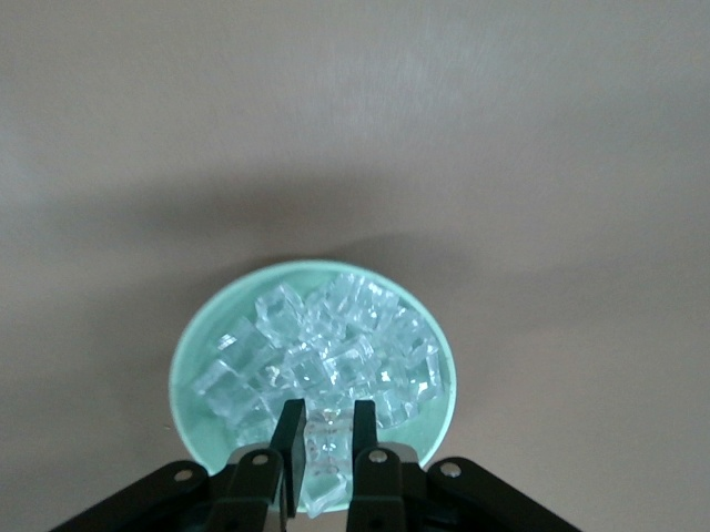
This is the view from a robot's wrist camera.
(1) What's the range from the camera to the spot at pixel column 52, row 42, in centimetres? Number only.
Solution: 19.8
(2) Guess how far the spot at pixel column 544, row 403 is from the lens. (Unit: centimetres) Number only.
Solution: 26.7
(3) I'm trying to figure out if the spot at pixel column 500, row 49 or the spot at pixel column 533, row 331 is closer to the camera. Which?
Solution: spot at pixel column 500, row 49
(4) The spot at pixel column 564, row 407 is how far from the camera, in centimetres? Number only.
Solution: 26.8
